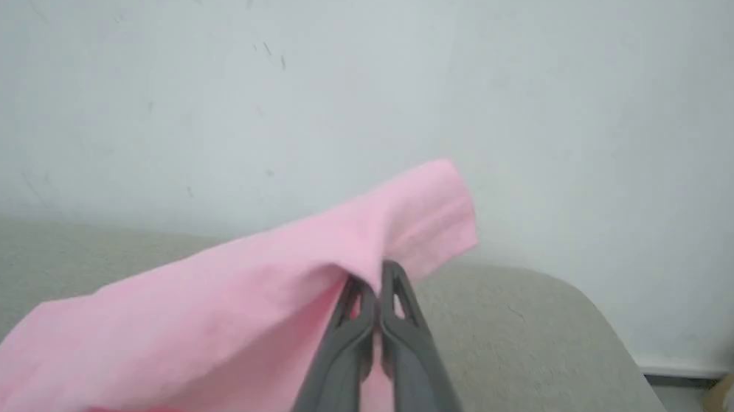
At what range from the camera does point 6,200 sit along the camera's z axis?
59.5 centimetres

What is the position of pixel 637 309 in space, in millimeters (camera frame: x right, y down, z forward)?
(483, 184, 616)

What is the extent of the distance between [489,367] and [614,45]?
1.255 feet

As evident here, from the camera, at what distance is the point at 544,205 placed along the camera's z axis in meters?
0.523

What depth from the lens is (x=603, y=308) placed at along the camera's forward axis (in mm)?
620

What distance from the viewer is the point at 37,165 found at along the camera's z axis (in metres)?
0.556

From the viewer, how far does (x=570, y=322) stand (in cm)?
39.3

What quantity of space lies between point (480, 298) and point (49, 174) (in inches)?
25.77

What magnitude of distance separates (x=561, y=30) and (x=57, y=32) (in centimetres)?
59.6

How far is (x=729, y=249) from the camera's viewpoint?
0.535 m

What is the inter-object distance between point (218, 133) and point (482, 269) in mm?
397

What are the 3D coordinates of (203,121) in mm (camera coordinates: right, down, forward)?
(-218, -112, 497)

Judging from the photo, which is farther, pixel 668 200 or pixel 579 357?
pixel 668 200

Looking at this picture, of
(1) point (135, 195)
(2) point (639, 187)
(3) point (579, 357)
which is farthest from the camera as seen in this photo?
(1) point (135, 195)

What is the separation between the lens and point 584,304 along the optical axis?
43.6 cm

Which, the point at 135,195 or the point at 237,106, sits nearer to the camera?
the point at 237,106

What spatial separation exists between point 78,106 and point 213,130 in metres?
0.185

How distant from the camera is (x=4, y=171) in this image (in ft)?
1.854

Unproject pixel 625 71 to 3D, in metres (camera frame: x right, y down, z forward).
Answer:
(0.305, -0.159, 0.420)

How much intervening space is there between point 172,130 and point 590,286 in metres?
0.694

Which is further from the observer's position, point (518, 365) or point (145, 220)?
point (145, 220)

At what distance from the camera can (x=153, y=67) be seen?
0.464 metres

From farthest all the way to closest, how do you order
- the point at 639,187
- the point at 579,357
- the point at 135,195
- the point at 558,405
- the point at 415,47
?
the point at 135,195 → the point at 639,187 → the point at 415,47 → the point at 579,357 → the point at 558,405
